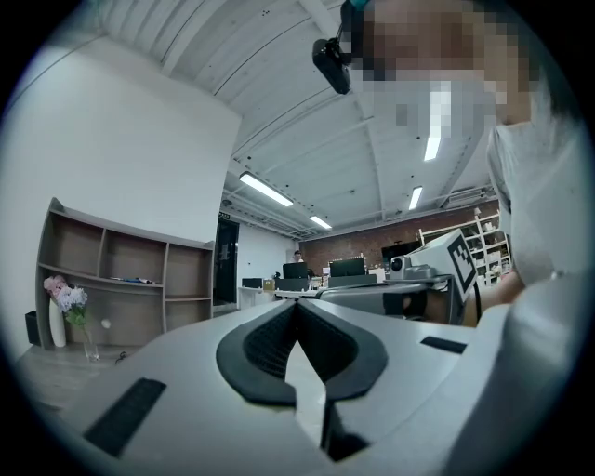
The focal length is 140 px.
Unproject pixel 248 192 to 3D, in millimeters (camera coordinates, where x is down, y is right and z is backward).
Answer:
(-966, -1080, -2915)

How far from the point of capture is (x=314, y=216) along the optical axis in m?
3.649

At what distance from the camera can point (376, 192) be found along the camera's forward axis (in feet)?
10.408

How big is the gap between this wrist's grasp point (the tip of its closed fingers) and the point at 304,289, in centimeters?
267.4

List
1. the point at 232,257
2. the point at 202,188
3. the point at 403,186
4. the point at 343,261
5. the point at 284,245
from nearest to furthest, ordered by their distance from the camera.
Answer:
1. the point at 202,188
2. the point at 343,261
3. the point at 403,186
4. the point at 232,257
5. the point at 284,245

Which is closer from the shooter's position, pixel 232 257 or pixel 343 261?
pixel 343 261

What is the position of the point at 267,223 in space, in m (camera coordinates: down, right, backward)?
(-0.431, -1.000, -4.510)

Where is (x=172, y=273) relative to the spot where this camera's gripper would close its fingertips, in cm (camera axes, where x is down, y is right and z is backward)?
(15.6, -71.4, -51.1)

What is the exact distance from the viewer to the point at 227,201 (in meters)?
2.522

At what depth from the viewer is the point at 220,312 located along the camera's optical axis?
9.876 ft

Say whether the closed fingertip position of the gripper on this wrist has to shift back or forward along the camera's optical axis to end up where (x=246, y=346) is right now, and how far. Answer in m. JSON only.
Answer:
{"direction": "back", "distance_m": 0.050}

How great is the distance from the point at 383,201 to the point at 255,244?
3.826 m

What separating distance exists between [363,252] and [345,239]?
76.7 centimetres

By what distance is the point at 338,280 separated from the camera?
2.259 m

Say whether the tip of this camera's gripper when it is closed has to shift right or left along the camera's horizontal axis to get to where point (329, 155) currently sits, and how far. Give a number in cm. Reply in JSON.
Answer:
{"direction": "right", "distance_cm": 50.6}

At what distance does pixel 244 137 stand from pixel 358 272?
267.9cm

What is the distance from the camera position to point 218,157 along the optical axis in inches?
39.64

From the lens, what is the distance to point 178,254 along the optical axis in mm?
673

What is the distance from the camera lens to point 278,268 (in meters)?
4.844

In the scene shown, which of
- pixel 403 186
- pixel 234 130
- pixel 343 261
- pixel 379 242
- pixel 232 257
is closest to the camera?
pixel 234 130

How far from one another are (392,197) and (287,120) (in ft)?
11.148

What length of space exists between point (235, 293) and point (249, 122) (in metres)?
3.728

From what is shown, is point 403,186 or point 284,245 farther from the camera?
point 284,245

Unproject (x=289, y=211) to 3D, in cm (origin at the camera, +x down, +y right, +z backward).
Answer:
(-72.4, -23.6, -396.4)

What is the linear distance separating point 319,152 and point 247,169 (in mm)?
1238

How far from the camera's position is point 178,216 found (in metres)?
0.716

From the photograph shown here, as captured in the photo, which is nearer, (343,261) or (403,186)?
(343,261)
